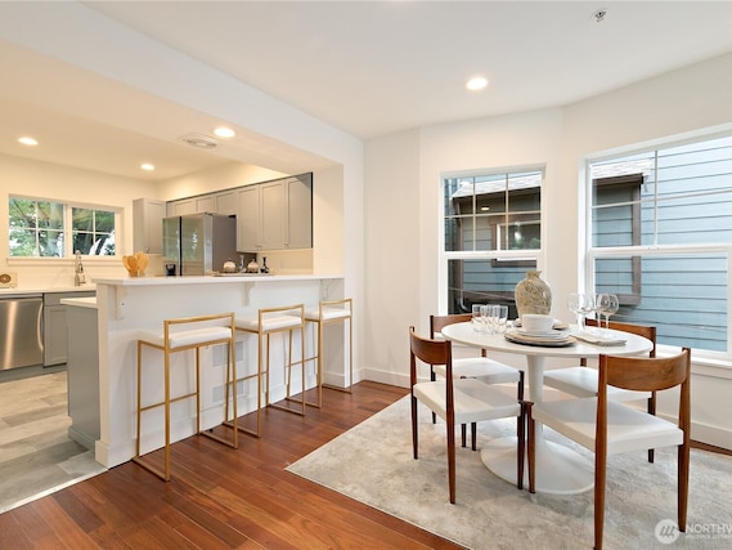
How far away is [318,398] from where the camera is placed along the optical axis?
3314 mm

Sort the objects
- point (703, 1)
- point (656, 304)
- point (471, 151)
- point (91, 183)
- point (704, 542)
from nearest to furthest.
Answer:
point (704, 542)
point (703, 1)
point (656, 304)
point (471, 151)
point (91, 183)

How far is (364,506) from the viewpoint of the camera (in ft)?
6.26

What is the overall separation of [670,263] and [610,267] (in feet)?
1.30

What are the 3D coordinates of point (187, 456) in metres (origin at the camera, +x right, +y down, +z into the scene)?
(-1.15, 1.16, 2.42)

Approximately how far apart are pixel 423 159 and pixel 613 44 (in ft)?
5.56

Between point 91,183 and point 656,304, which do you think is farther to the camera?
point 91,183

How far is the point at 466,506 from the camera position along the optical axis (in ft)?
6.21

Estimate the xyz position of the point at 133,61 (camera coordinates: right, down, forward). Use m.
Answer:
(-1.34, -1.23, 2.16)

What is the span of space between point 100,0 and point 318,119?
1.83 m

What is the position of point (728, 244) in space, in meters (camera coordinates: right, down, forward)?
(2.51, -0.21, 2.65)

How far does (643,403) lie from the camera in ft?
9.73

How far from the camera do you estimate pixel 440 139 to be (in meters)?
3.67

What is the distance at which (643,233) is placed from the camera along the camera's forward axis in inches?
119

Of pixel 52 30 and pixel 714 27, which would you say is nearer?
pixel 52 30

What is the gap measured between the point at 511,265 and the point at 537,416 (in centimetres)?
190

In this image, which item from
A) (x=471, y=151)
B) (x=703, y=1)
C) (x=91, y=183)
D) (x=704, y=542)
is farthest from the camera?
(x=91, y=183)

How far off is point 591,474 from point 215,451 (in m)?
2.28

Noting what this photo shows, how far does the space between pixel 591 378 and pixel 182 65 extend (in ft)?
10.5

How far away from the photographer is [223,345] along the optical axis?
2.98 metres

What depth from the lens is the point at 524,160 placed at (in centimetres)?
339

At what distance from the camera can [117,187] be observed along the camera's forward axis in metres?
5.55
